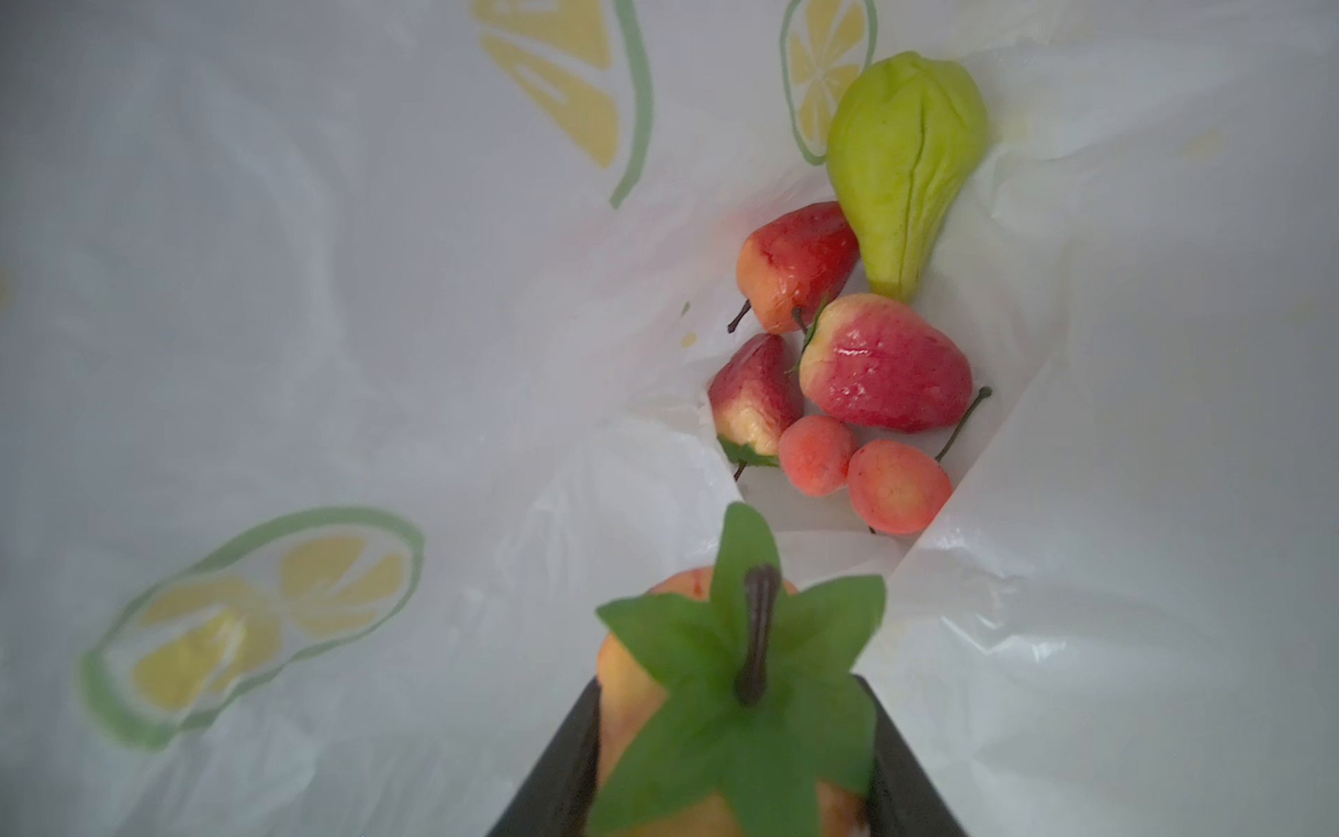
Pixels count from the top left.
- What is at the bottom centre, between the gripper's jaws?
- An orange fruit with green leaves
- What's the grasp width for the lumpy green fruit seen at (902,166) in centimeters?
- About 6.2 cm
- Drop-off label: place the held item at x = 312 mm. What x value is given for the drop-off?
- The drop-off x value is 312 mm.
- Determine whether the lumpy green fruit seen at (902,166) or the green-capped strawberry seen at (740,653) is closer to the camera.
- The green-capped strawberry
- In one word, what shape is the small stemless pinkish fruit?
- Round
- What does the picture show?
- A gripper holds an orange fruit with green leaves above a white plastic surface printed with citrus slices, where several red, pink and green toy-like fruits lie.
